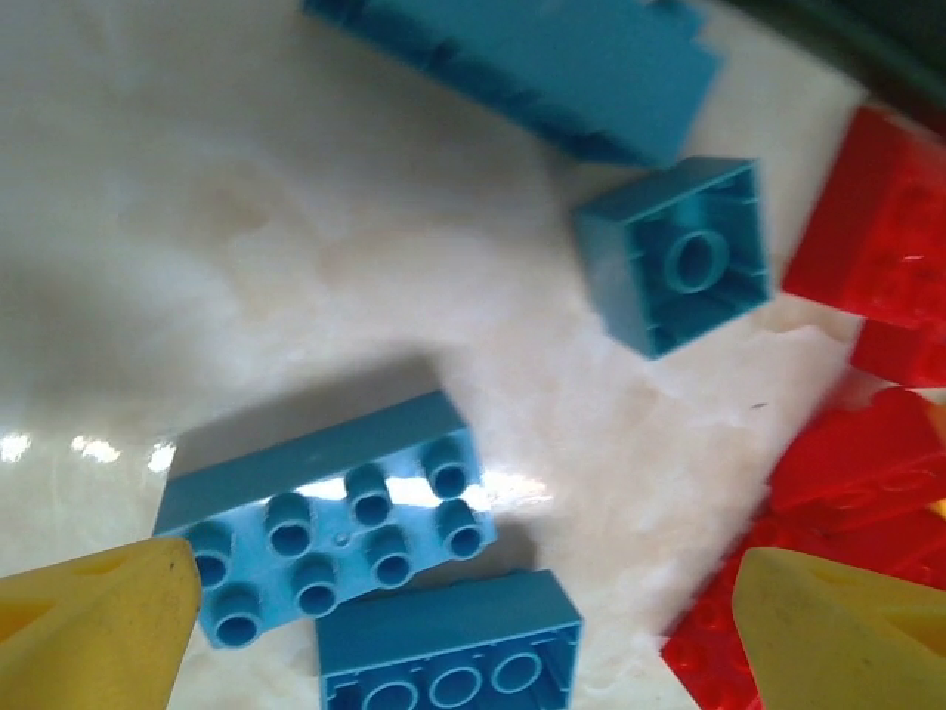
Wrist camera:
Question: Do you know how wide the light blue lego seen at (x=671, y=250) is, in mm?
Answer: 37 mm

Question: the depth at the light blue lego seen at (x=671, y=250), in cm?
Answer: 11.7 cm

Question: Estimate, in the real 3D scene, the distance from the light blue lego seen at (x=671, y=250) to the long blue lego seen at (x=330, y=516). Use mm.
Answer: 87 mm

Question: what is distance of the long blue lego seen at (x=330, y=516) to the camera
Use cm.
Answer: 11.6 cm

